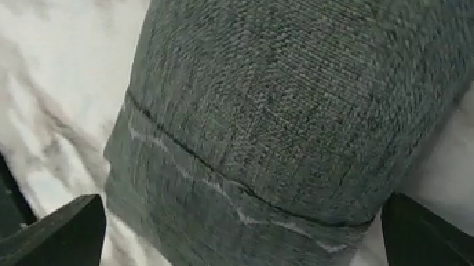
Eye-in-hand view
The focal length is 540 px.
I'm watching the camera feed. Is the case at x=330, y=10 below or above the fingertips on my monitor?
above
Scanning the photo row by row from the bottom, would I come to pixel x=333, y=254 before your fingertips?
yes
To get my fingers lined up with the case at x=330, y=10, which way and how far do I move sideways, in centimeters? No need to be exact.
2 cm to the right
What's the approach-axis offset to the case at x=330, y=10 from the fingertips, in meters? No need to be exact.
0.01 m
